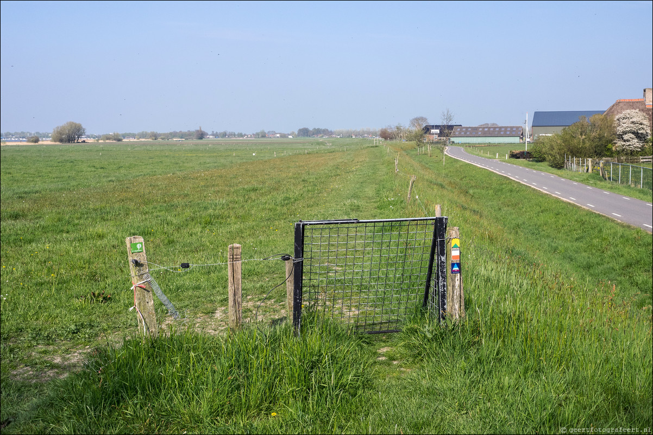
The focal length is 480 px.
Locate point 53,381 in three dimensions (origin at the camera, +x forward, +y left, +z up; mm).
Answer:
(4633, 2624, -1580)

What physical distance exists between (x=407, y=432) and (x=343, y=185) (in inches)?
784

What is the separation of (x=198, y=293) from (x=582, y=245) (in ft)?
45.2

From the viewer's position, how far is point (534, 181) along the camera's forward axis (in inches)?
1268

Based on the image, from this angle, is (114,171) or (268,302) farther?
(114,171)

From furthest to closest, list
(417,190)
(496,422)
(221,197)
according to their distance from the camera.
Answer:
(221,197), (417,190), (496,422)

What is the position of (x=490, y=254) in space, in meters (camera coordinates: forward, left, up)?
(9.82, -3.34, -0.76)

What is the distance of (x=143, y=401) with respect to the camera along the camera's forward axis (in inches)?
161

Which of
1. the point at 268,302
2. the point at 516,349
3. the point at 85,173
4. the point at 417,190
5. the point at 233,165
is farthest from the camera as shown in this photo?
the point at 233,165

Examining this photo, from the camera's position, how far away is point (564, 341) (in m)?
4.93

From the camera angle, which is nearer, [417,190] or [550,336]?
[550,336]

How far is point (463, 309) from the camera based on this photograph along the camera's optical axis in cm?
528

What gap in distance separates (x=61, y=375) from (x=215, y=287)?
3.23 meters

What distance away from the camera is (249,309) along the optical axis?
7.01 meters

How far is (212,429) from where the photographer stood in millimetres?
3863

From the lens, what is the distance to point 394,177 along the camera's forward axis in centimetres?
2255

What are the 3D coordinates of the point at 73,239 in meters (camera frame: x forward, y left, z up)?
(12.66, 6.65, -0.58)

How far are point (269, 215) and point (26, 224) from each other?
7.60m

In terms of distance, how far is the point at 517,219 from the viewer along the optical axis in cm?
2119

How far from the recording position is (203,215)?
15945mm

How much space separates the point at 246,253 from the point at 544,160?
167 feet

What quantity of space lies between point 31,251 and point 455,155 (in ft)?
191

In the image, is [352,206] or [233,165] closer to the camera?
[352,206]
